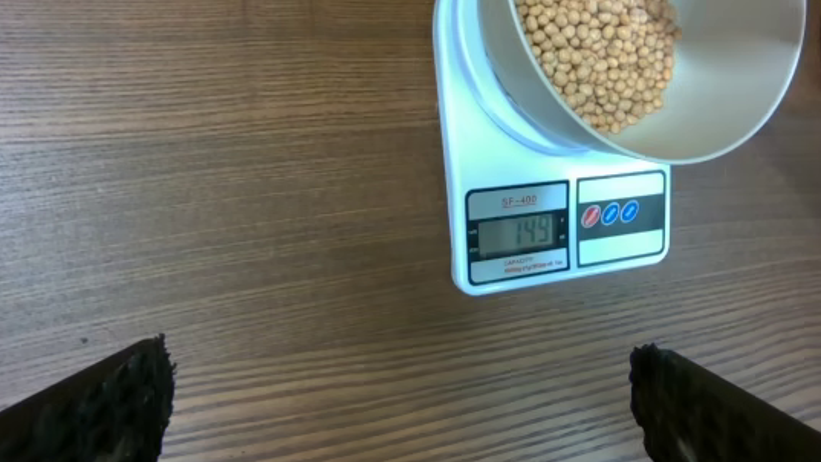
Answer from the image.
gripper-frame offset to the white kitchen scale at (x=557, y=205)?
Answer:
8.5 cm right; 6.3 cm down; 19.0 cm forward
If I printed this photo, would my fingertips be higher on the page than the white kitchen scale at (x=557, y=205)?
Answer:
no
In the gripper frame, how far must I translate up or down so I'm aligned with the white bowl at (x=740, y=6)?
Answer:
4.6 cm up
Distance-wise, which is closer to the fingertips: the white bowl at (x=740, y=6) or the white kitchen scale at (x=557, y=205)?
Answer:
the white kitchen scale
